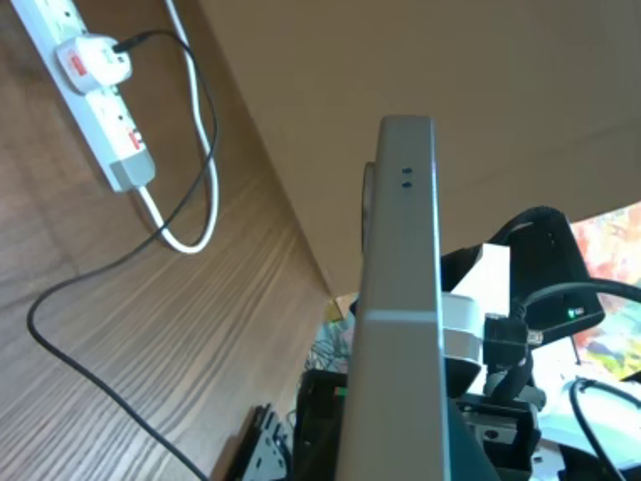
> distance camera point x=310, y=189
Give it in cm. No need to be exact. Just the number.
102
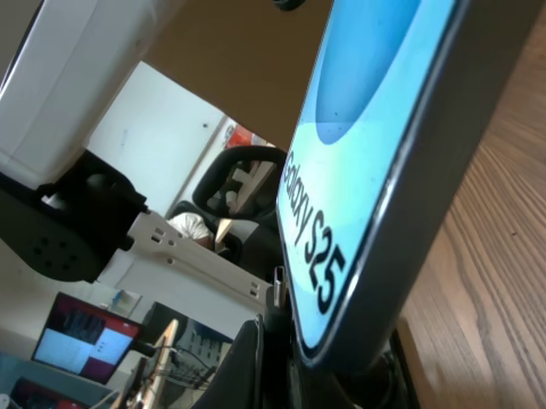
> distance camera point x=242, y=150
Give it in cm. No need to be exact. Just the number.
142
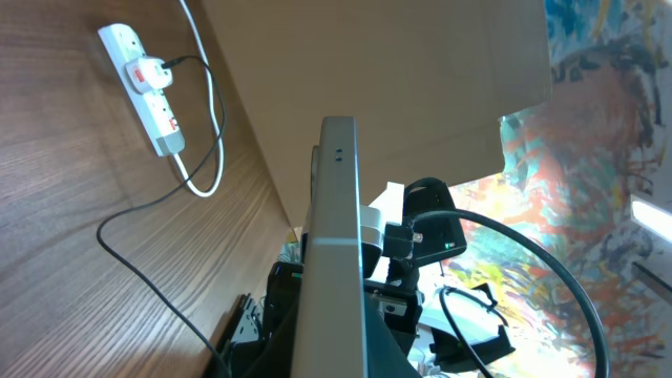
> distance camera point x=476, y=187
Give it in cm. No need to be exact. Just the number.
255
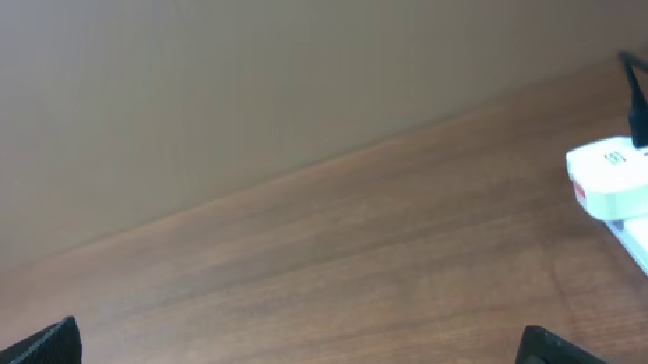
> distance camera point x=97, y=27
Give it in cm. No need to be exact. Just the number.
57
